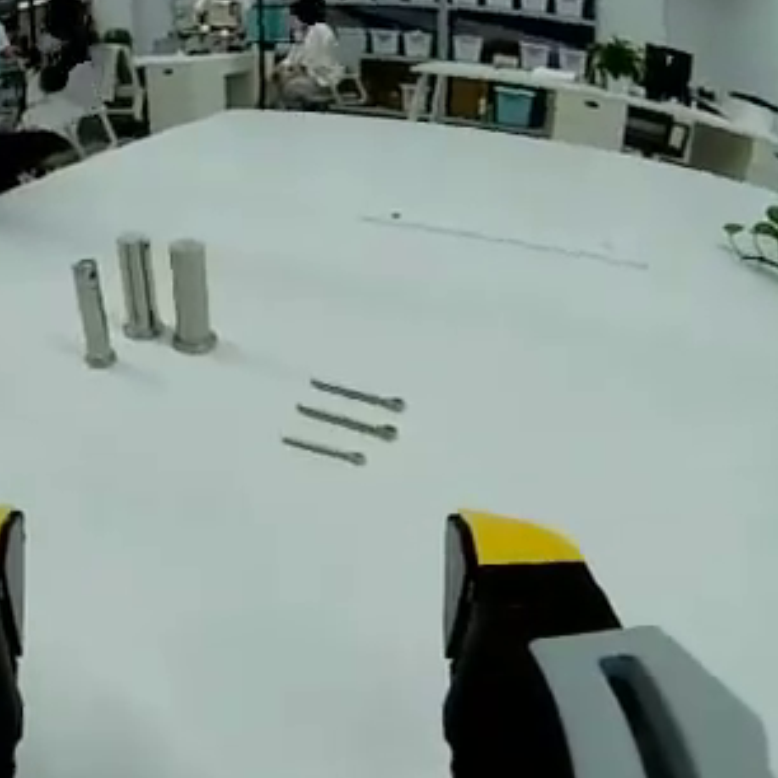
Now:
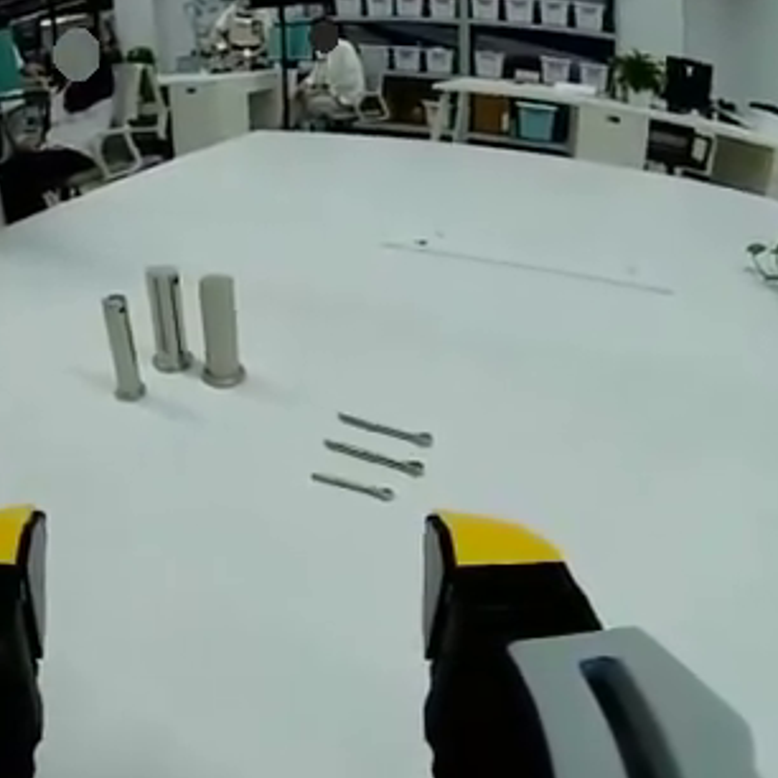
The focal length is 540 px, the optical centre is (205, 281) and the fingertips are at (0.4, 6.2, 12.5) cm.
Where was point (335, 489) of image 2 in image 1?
[307, 454]
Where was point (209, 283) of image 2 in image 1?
[180, 249]
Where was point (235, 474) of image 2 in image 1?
[206, 439]
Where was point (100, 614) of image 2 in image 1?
[74, 588]
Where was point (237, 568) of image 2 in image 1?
[209, 535]
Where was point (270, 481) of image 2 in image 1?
[243, 448]
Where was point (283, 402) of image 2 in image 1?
[254, 368]
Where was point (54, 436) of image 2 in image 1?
[24, 404]
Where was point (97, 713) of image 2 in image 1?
[75, 695]
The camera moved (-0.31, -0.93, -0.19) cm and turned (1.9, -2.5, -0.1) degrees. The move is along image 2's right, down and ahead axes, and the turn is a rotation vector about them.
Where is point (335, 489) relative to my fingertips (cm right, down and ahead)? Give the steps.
Same point in image 1: (307, 454)
Lens distortion: too large to triangulate
Estimated depth ≈ 23.1 cm
Right of the camera ≈ 6.0 cm
Down from the camera ≈ 9.6 cm
From the fingertips = (right, down, depth) - fingertips = (6.0, 9.6, 23.1) - (0.4, 6.2, 12.5) = (5.6, 3.4, 10.6) cm
Would the fingertips close on that exact spot? no
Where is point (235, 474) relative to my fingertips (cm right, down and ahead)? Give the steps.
Same point in image 1: (206, 439)
Lens distortion: too large to triangulate
Estimated depth ≈ 24.8 cm
Right of the camera ≈ 1.4 cm
Down from the camera ≈ 9.3 cm
From the fingertips = (right, down, depth) - fingertips = (1.4, 9.3, 24.8) - (0.4, 6.2, 12.5) = (1.0, 3.1, 12.3) cm
Would the fingertips close on that exact spot? no
